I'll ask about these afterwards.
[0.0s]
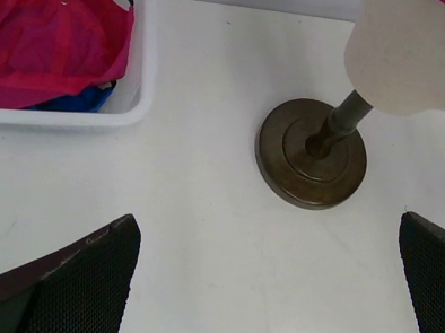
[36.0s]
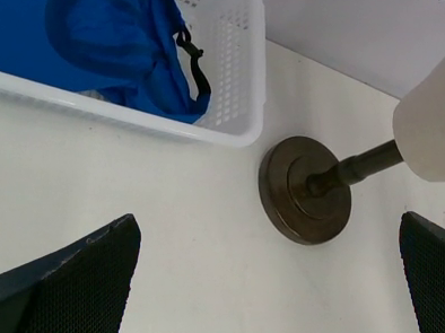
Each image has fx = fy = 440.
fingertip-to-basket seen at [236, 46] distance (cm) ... 44.0
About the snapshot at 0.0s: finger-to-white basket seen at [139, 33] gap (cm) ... 41.4
